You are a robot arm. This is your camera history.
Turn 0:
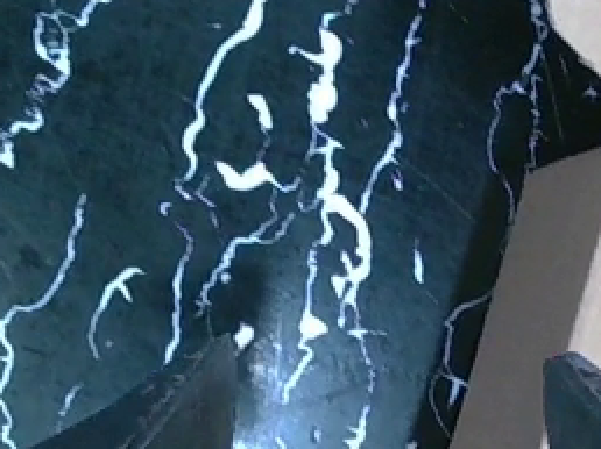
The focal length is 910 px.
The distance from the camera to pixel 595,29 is 224 mm.
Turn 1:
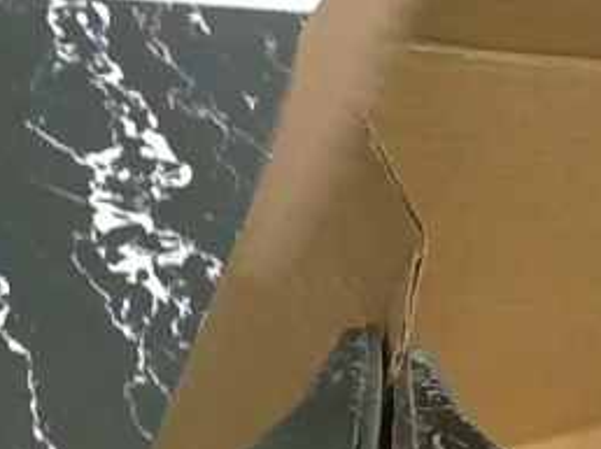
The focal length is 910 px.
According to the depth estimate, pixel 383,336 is 136 mm from the camera.
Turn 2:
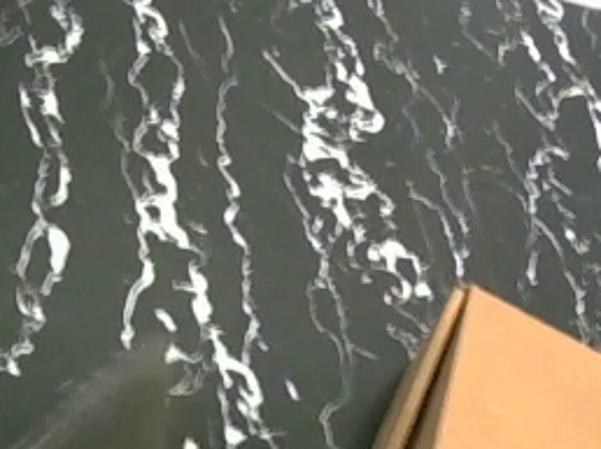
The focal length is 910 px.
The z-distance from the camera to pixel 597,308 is 540 mm.
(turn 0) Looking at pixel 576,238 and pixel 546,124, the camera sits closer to pixel 576,238.
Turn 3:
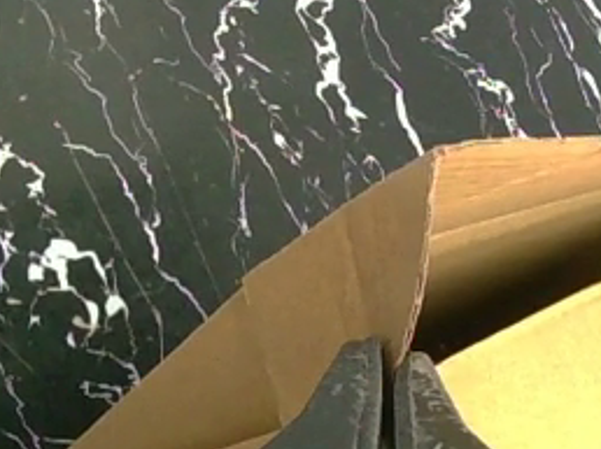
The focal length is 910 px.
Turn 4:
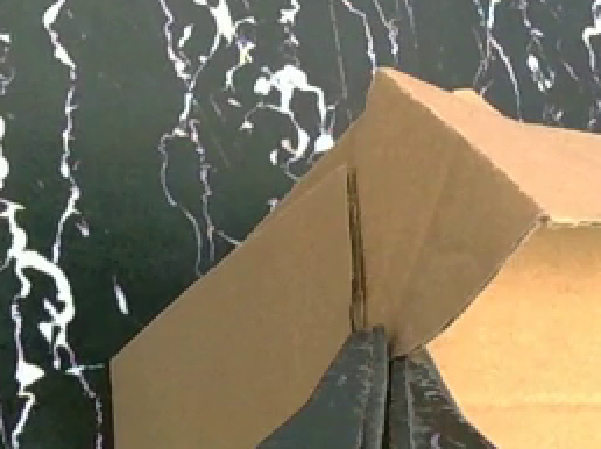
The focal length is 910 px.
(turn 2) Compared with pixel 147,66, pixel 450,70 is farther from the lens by 95 mm.
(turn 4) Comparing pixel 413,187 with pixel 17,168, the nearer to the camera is pixel 413,187.
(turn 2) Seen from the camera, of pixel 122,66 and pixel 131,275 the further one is pixel 122,66.
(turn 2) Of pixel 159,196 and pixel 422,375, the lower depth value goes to pixel 422,375.
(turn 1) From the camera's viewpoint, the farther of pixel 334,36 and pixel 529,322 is pixel 529,322.
